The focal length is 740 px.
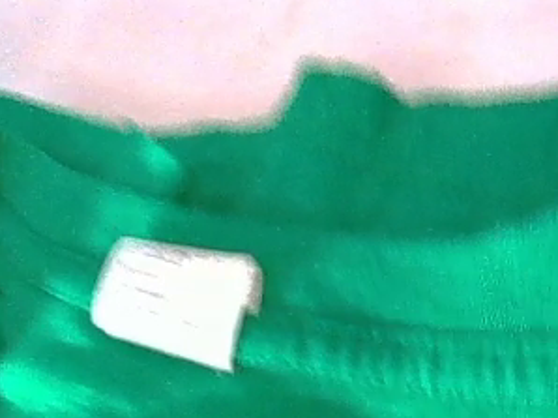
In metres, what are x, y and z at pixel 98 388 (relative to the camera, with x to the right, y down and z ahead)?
(-0.037, 0.037, 0.153)

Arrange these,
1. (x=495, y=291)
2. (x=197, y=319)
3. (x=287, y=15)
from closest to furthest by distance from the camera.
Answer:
(x=495, y=291), (x=197, y=319), (x=287, y=15)

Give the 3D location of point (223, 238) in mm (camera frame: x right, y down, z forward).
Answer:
(-11, 6, 148)

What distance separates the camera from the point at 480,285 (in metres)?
0.118

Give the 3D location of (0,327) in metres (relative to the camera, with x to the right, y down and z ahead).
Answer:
(-0.070, 0.030, 0.190)

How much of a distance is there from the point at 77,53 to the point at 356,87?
0.138 meters

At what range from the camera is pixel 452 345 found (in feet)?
0.386

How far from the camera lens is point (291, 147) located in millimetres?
167

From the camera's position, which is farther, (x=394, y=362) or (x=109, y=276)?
(x=109, y=276)

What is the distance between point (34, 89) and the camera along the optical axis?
27.8 cm

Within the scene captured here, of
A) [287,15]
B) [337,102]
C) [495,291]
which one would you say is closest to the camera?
[495,291]

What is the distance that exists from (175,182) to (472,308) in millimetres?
82

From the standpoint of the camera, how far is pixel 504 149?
0.488ft

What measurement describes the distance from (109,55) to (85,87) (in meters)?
0.014

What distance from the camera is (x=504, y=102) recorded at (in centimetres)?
15.4

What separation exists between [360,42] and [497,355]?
106 mm

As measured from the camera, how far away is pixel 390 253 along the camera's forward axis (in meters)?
0.128

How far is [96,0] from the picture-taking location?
27.4 cm

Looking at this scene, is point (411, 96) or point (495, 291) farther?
point (411, 96)

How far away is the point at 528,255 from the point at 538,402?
0.076 ft

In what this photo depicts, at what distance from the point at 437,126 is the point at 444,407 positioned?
2.59 inches

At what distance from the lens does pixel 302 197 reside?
16.2 cm

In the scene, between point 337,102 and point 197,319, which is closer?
point 197,319
